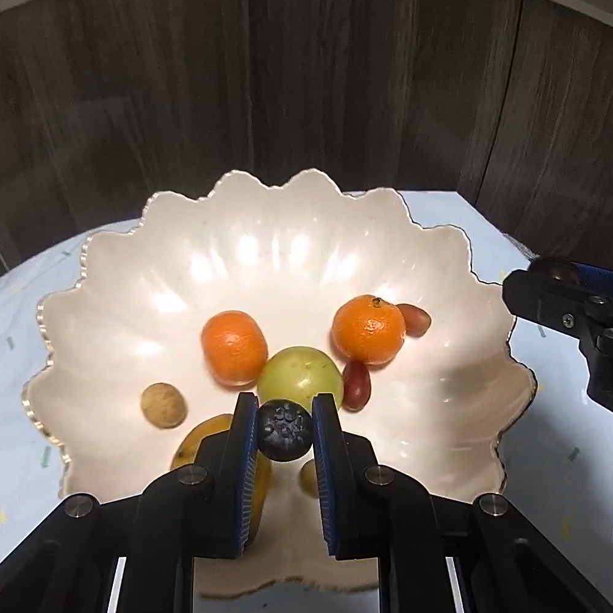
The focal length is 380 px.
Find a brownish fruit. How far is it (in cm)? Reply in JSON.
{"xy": [416, 319], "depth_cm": 23.9}
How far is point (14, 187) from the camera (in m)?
0.330
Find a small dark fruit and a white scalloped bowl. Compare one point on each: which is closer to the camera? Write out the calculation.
Small dark fruit: at (283, 424), depth ≈ 11.2 cm
White scalloped bowl: at (287, 254), depth ≈ 29.1 cm
Compare the depths: 11.2 < 29.1
Answer: small dark fruit
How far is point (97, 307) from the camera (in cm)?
22.3
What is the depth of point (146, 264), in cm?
25.5
